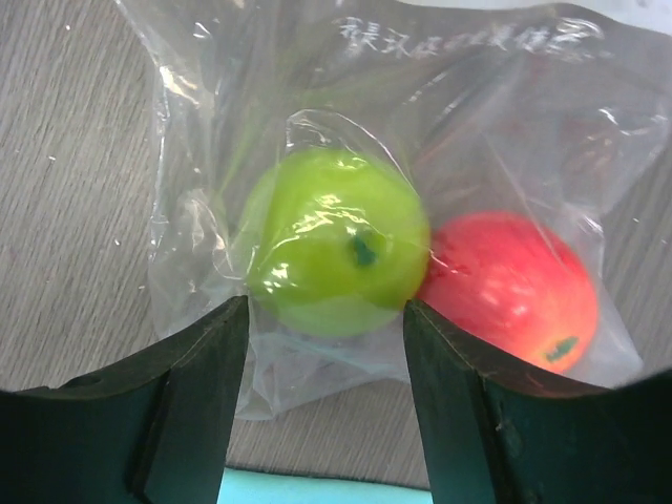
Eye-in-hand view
* **claw tip to the red fake fruit distance (inches):** 3
* **remaining fingertip advance to the white label @ (637, 18) (inches):** 7
* **the white label @ (637, 18) left/right from fingers (inches):** right by 7
